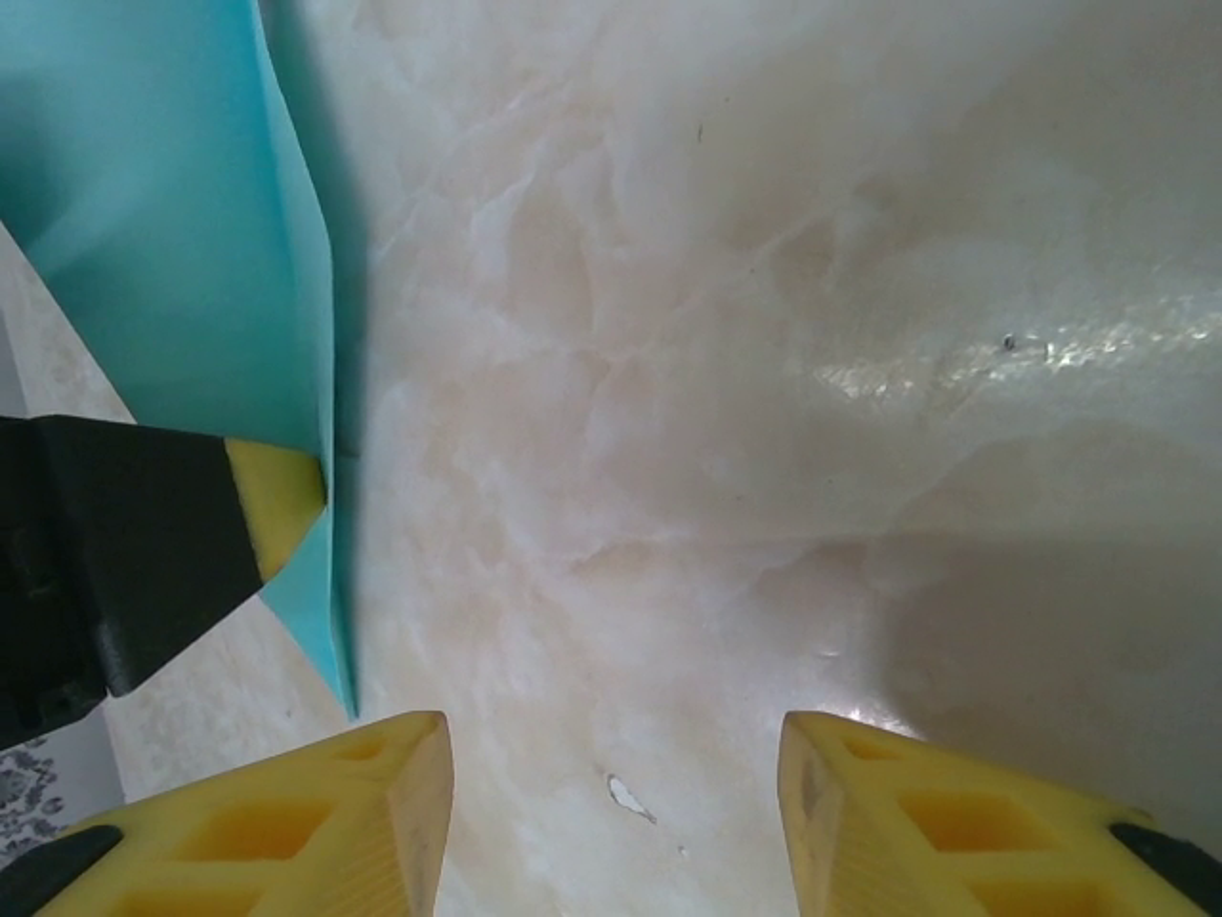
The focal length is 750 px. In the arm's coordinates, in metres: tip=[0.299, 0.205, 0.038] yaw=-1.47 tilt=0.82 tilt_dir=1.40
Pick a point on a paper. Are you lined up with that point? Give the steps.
Paper: at (159, 201)
Spot straight below the gripper: (752, 668)
Gap right in the image ~ -0.167 m
Gap up in the image ~ 0.076 m
Image right, in the arm's axes = (cos(yaw), sin(yaw)) = (cos(-1.47), sin(-1.47)) = (0.101, -0.995)
Image up, in the arm's axes = (-sin(yaw), cos(yaw)) = (0.995, 0.101)
Move = gap right * image right + gap up * image up = -0.167 * (0.101, -0.995) + 0.076 * (0.995, 0.101) = (0.059, 0.174) m
Goal = tip + move = (0.299, 0.205) + (0.059, 0.174) = (0.358, 0.379) m
Length of the move = sqrt(0.059**2 + 0.174**2) = 0.184 m
Lined up (within 0.02 m)? 0.184 >= 0.02, so no
